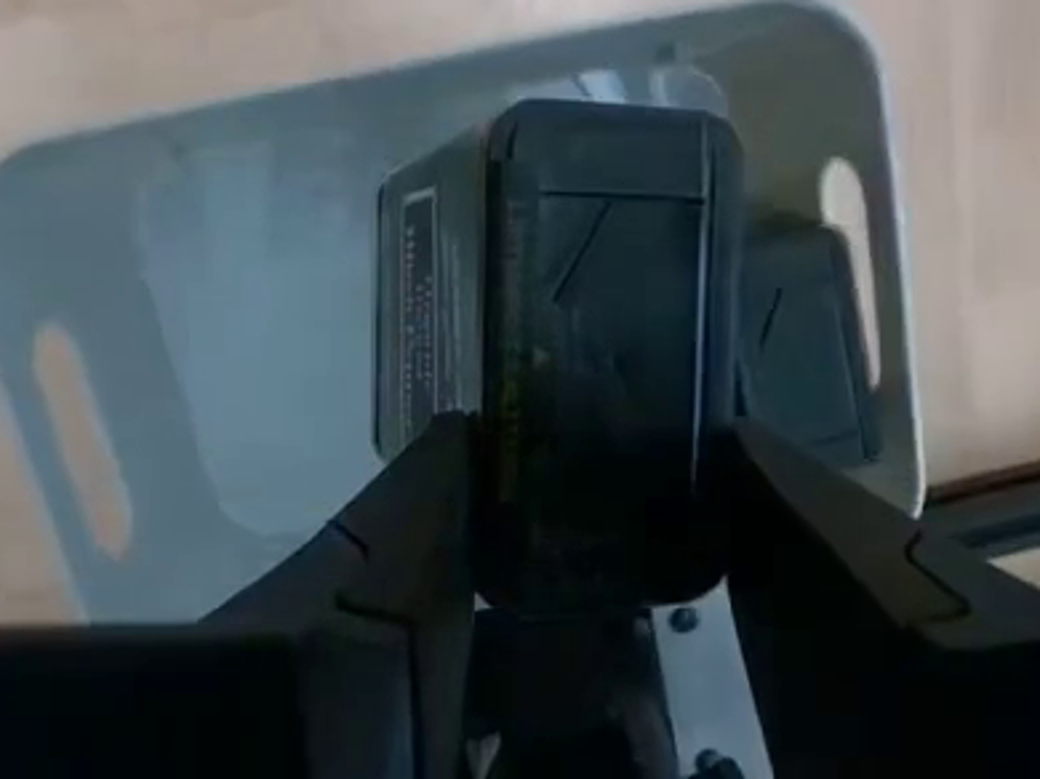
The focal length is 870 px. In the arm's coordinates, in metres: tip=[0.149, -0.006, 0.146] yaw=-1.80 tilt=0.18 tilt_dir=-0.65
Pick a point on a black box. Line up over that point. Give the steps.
Black box: at (614, 326)
Spot straight below the gripper: (606, 445)
Gap right in the image: about -0.001 m
Gap up in the image: about 0.017 m
Image right, in the arm's axes = (cos(yaw), sin(yaw)) = (cos(-1.80), sin(-1.80)) = (-0.227, -0.974)
Image up, in the arm's axes = (-sin(yaw), cos(yaw)) = (0.974, -0.227)
Move = gap right * image right + gap up * image up = -0.001 * (-0.227, -0.974) + 0.017 * (0.974, -0.227) = (0.017, -0.003) m
Target = tip + move = (0.149, -0.006) + (0.017, -0.003) = (0.166, -0.009) m
Length of the move = sqrt(0.017^2 + (-0.003)^2) = 0.017 m
Lined up to begin with (within 0.02 m)? 0.017 < 0.02, so yes
